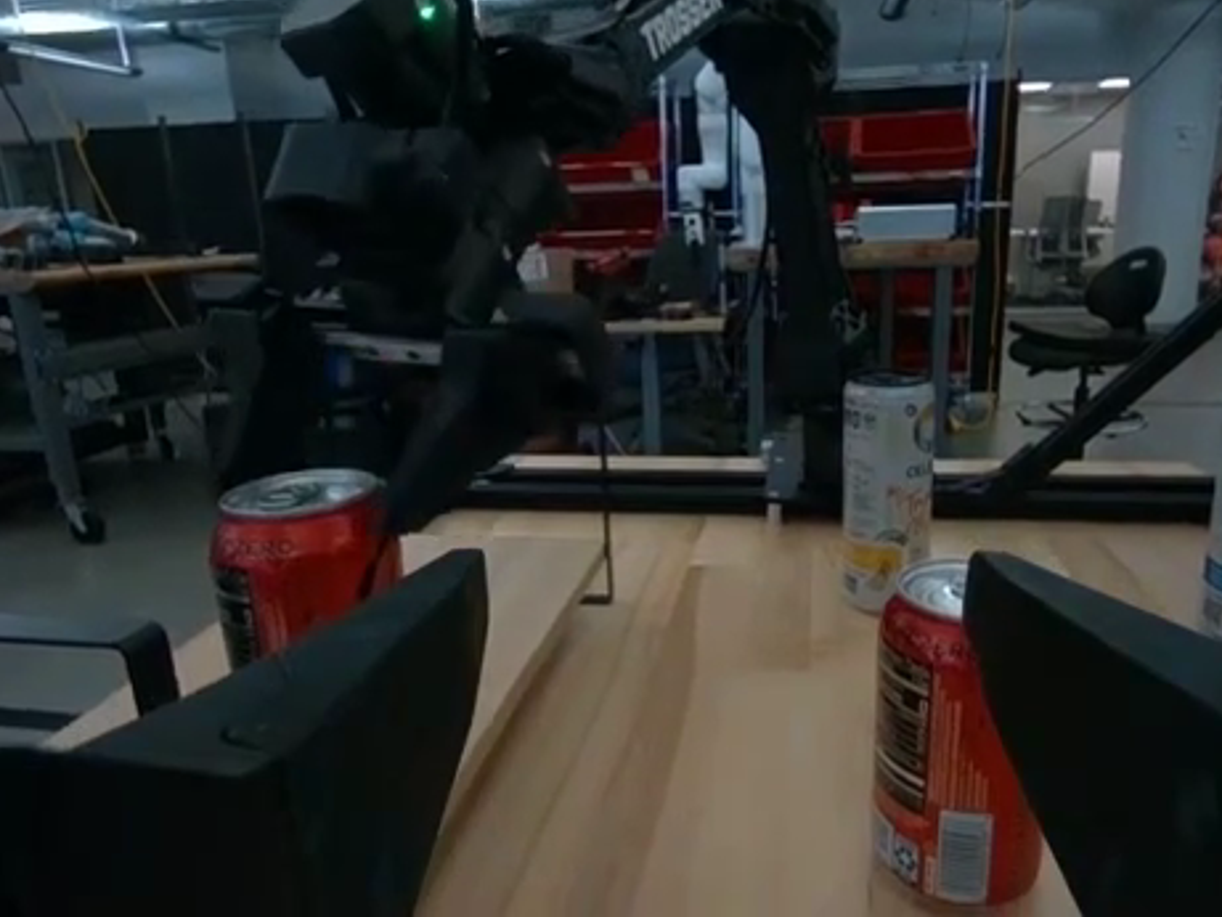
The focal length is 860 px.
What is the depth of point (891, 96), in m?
3.653
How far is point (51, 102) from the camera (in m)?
4.498
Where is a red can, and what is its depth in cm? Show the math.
Location: (300, 555)
Opposite edges: (215, 583), (377, 533)
Apparent span = √((377 - 215)² + (583 - 533)²) = 170 px
Physical span ≈ 5.3 cm
Distance from the camera = focal length · physical span / apparent span = 860 · 5.3 / 170 = 26.8 cm
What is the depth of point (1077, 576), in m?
0.615
